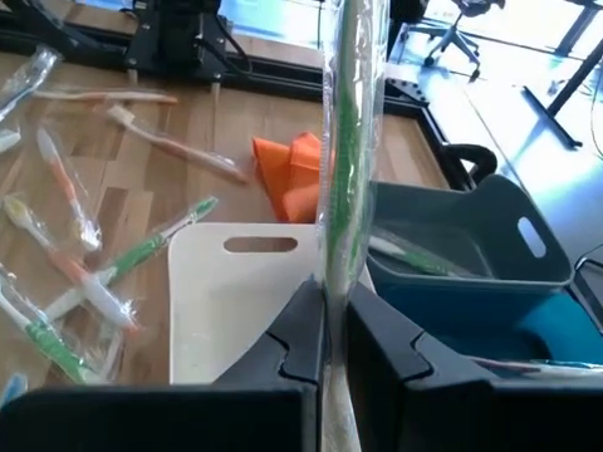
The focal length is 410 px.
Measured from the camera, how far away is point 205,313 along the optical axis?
32.0cm

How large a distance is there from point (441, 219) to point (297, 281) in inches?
8.31

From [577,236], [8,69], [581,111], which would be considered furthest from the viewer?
[581,111]

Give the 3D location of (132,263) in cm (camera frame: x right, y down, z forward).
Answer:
(-14.2, 3.1, 33.8)

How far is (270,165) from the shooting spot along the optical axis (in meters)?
0.45

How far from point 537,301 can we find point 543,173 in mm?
2401

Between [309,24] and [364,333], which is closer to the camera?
[364,333]

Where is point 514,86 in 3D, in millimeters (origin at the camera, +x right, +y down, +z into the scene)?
(1680, -1106, 3196)

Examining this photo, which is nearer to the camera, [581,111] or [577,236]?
[577,236]

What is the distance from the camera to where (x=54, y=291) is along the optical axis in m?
0.30

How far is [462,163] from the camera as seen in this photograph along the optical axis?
550 mm

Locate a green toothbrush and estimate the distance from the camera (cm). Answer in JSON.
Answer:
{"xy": [342, 176], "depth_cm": 9.2}

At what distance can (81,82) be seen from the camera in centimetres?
48.9

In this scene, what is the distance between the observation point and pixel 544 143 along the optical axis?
2650 mm

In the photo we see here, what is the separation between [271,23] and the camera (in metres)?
2.82

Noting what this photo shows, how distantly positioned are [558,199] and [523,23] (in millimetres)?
1870

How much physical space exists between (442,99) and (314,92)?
242.1 cm

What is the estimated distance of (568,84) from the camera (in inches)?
111.61
